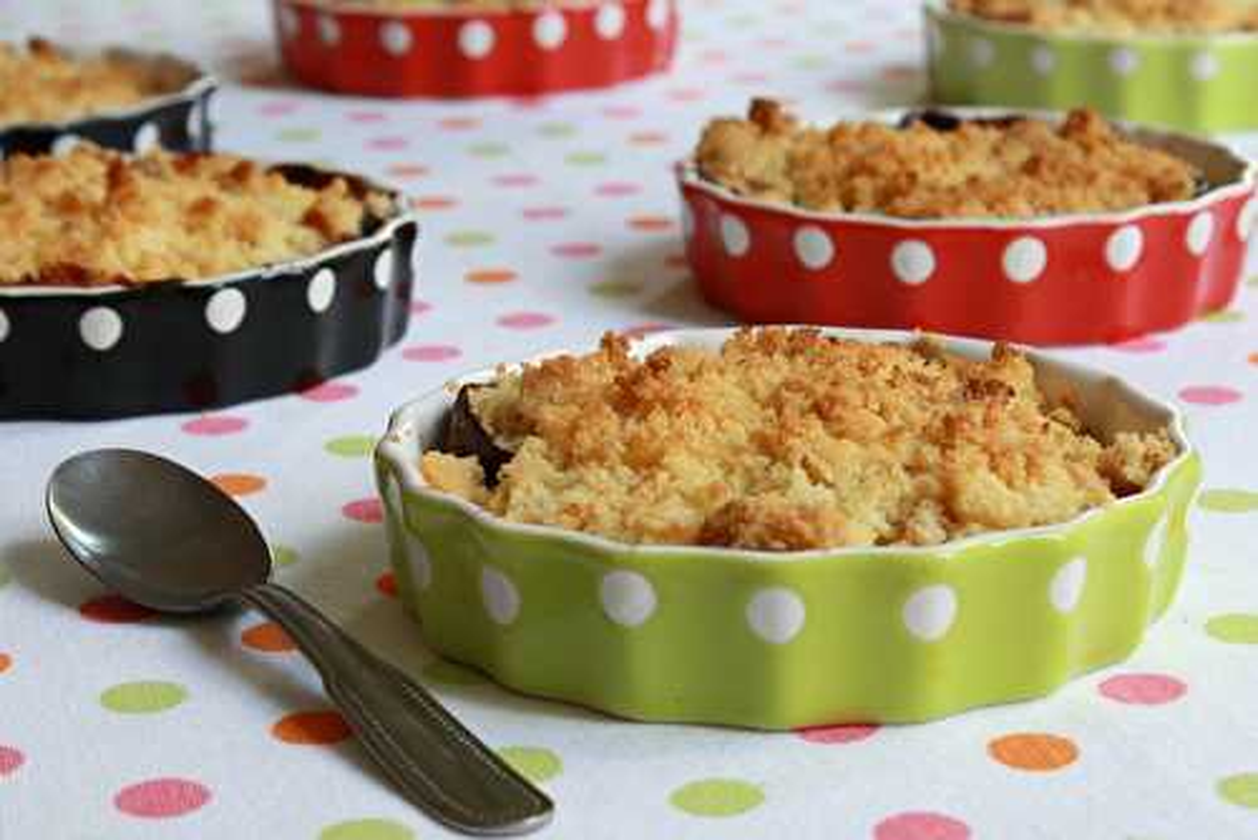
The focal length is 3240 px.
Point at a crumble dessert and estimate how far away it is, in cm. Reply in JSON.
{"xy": [783, 448], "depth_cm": 50.1}
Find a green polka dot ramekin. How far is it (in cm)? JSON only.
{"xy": [791, 602], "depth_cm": 46.6}
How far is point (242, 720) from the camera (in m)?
0.487
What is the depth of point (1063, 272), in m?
0.652
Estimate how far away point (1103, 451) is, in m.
0.514
